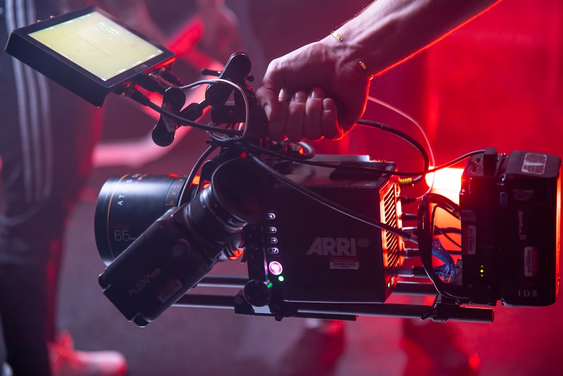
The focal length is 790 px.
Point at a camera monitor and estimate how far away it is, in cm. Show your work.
Location: (86, 52)
Edge pixels: (8, 43), (171, 61)
Apparent size = √((171 - 8)² + (61 - 43)²) = 164 px
Actual size ≈ 15.8 cm
Distance = focal length · actual size / apparent size = 790 · 15.8 / 164 = 76.1 cm
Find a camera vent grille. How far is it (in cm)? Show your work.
Location: (393, 222)
Edge pixels: (391, 186), (392, 266)
Apparent size = √((392 - 391)² + (266 - 186)²) = 80 px
Actual size ≈ 7.6 cm
Distance = focal length · actual size / apparent size = 790 · 7.6 / 80 = 75.0 cm
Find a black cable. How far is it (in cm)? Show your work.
Location: (333, 204)
Edge pixels: (250, 156), (416, 242)
Apparent size = √((416 - 250)² + (242 - 156)²) = 187 px
Actual size ≈ 16.4 cm
Distance = focal length · actual size / apparent size = 790 · 16.4 / 187 = 69.3 cm
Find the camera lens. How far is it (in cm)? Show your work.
Location: (132, 208)
Edge pixels: (96, 240), (177, 176)
Apparent size = √((177 - 96)² + (240 - 176)²) = 103 px
Actual size ≈ 10.2 cm
Distance = focal length · actual size / apparent size = 790 · 10.2 / 103 = 78.2 cm
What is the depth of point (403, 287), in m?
0.77
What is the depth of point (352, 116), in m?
0.81
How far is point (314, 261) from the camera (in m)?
0.73
